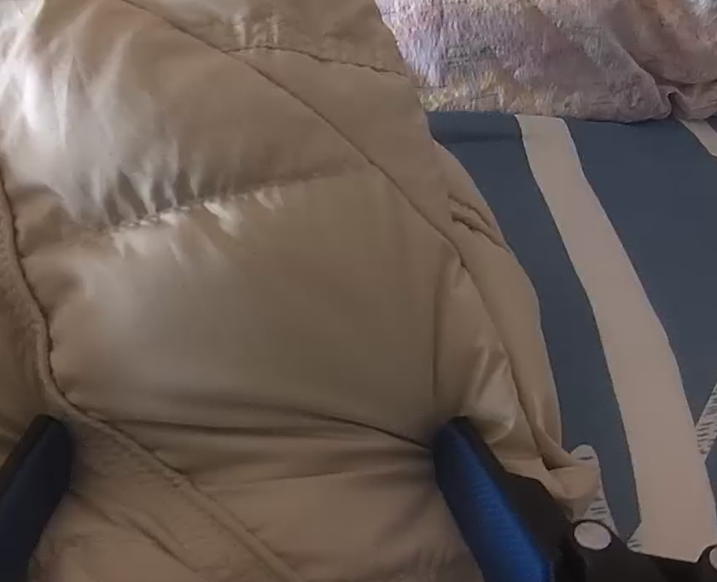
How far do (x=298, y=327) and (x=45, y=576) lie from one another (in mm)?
68

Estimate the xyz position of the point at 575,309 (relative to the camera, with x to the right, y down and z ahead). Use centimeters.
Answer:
(7.9, 0.6, 17.8)

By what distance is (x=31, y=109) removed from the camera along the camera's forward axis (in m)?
0.095

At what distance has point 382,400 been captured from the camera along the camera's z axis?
0.105 meters

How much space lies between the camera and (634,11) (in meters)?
0.227

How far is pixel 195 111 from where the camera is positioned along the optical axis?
0.315ft

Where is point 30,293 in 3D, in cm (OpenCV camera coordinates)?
(-6.8, 0.0, 9.5)

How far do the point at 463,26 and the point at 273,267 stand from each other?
20.5 centimetres

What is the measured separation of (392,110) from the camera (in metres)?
0.117

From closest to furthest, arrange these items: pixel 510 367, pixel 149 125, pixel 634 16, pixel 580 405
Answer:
pixel 149 125
pixel 510 367
pixel 580 405
pixel 634 16

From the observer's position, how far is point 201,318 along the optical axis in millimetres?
92

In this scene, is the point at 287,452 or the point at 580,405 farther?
the point at 580,405

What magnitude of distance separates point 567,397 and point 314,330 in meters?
0.096

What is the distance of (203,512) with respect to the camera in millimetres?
87

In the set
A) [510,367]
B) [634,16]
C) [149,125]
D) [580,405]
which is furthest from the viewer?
[634,16]

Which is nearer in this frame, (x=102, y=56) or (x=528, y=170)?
(x=102, y=56)

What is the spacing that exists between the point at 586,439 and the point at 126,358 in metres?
0.128

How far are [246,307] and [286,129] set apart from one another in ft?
0.122

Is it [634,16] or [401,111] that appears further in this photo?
[634,16]

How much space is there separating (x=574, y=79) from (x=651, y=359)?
16.4 cm

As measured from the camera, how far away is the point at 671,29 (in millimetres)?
235

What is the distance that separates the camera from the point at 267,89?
4.01 inches

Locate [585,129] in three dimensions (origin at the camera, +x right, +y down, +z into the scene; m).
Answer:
(0.129, -0.088, 0.264)
